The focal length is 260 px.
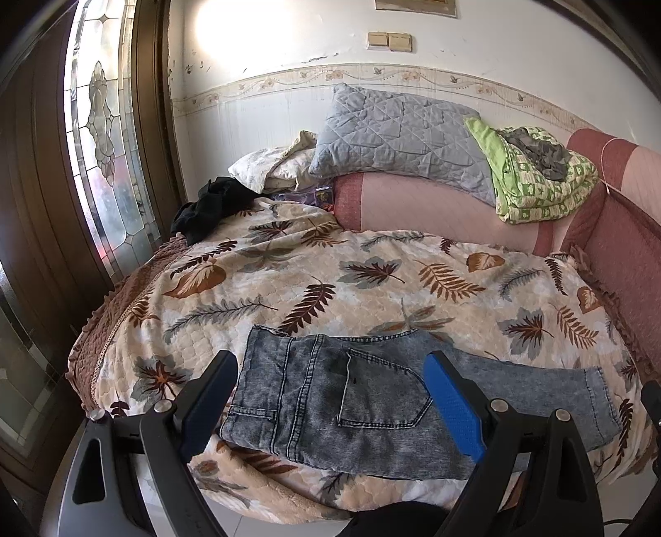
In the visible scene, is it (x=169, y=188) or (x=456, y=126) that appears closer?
(x=456, y=126)

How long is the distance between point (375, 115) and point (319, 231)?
1.431 feet

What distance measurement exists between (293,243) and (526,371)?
24.24 inches

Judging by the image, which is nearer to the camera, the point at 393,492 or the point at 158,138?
the point at 393,492

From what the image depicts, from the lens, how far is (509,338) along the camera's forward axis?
391mm

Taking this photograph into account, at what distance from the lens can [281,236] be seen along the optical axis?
0.69 m

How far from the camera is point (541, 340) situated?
0.37 metres

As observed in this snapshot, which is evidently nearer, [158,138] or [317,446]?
[317,446]

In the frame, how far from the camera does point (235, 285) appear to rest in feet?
1.75

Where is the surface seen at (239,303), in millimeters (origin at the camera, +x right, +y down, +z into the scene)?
(-183, 69, 486)

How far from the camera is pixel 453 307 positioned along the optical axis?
474 millimetres

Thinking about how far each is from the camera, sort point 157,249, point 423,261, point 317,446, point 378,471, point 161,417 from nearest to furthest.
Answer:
point 161,417 → point 378,471 → point 317,446 → point 423,261 → point 157,249

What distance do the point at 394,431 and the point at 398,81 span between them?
3.505 feet

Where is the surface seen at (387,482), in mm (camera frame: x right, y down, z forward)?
(70, 256, 220)

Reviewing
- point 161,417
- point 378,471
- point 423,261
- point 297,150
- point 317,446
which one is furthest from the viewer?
point 297,150

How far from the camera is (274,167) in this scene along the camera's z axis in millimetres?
793

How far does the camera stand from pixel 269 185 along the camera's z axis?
81.7cm

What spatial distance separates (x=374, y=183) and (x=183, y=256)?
0.61 m

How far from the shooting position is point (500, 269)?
1.865 ft

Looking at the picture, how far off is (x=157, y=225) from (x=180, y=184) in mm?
248

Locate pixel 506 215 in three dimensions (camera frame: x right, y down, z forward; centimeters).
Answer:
(52.0, -16.5, 61.1)

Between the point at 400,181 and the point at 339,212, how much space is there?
0.22 meters

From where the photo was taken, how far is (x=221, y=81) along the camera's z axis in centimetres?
88.2
